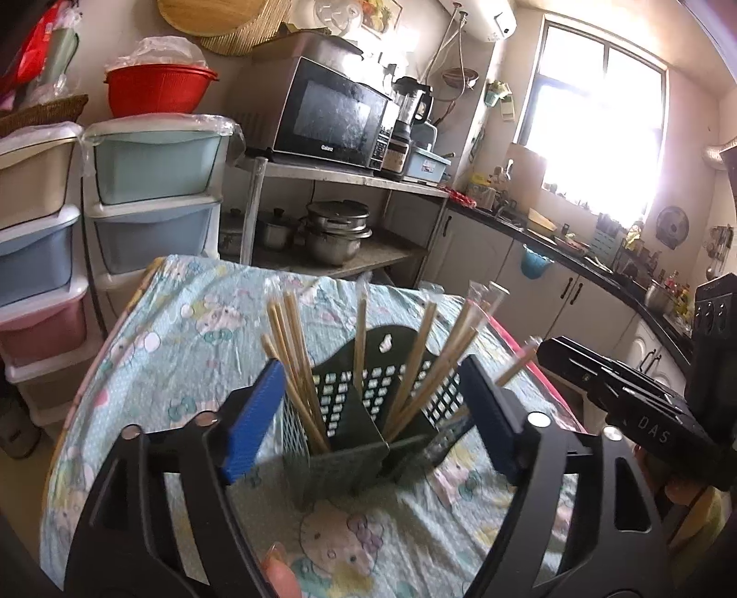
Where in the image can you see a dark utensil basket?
(369, 414)

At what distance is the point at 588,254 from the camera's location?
138.4 centimetres

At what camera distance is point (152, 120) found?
333mm

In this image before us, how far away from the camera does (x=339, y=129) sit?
2.347ft

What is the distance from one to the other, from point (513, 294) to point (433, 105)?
50.46 inches

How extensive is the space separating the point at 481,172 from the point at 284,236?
152.2 centimetres

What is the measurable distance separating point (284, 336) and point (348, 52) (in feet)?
2.559

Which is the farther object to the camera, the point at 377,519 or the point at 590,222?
the point at 590,222

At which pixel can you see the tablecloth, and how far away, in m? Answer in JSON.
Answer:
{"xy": [184, 368], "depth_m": 0.302}

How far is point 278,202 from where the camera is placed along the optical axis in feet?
3.485

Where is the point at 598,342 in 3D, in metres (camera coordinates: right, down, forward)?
(1.245, 0.260, 1.148)

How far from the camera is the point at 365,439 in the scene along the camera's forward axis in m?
0.218

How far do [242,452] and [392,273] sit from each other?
1672mm

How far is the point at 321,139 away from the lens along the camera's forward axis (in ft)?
2.260

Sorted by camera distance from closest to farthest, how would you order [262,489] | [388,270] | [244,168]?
1. [262,489]
2. [244,168]
3. [388,270]

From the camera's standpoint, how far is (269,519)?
0.185 metres

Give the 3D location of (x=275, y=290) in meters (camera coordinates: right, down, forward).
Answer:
(-0.176, -0.006, 0.523)

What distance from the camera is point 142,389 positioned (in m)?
0.246

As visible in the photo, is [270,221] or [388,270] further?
[388,270]
